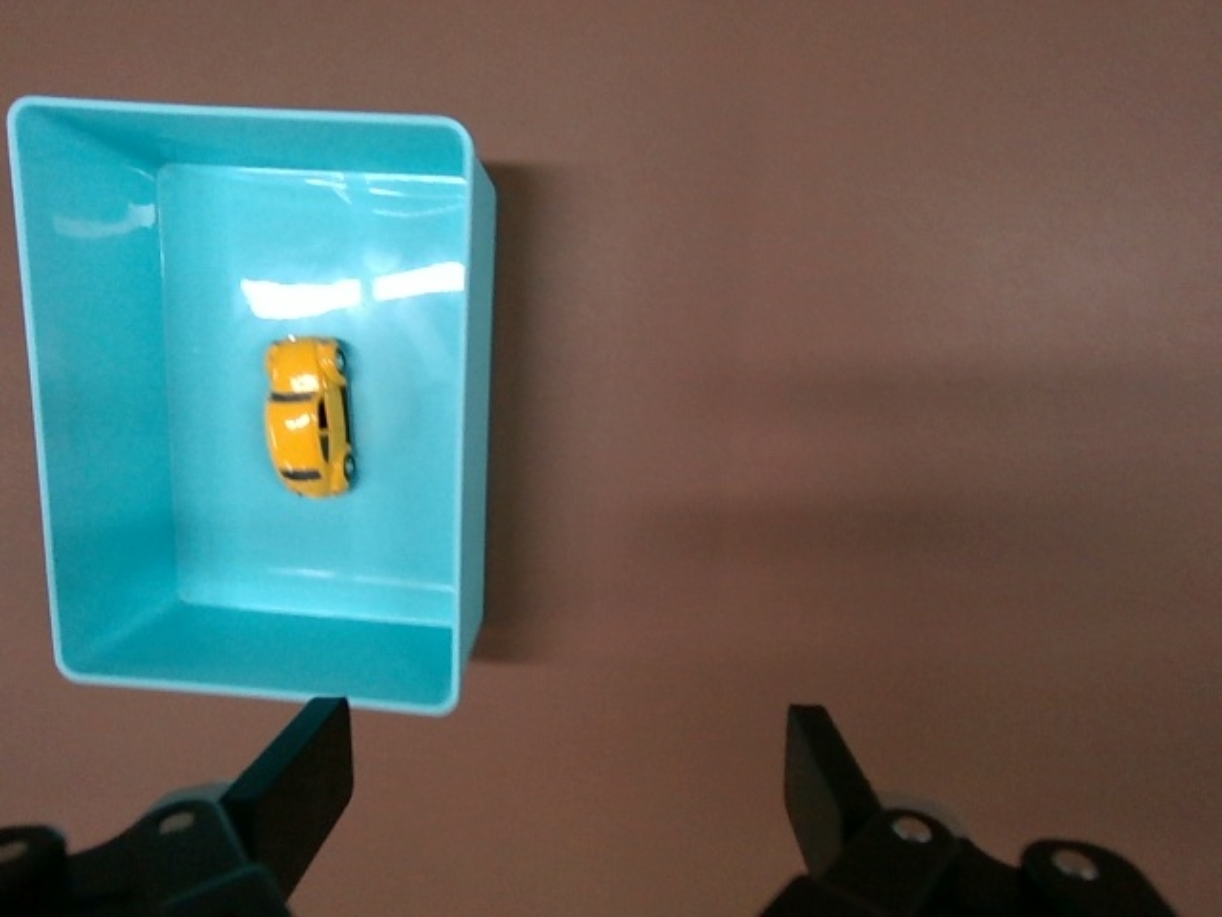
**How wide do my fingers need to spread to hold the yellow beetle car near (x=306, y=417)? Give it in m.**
Around 0.047 m, I'd say.

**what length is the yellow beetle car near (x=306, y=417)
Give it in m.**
Approximately 0.101 m.

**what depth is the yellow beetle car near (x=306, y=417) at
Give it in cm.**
45.9 cm from the camera.

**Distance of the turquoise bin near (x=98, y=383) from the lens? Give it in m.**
About 0.434 m from the camera.

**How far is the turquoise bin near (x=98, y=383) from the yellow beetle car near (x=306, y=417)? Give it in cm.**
Best guess: 11.8 cm.

